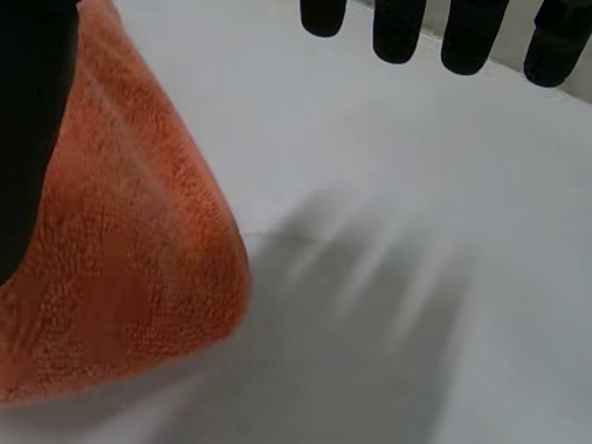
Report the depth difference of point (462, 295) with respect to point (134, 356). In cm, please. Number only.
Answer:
8.5
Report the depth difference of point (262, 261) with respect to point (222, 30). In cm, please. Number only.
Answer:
-20.9
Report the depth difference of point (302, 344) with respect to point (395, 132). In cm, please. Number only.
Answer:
-17.5
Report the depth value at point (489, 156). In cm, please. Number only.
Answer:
38.7
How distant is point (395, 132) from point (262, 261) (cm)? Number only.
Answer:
18.3
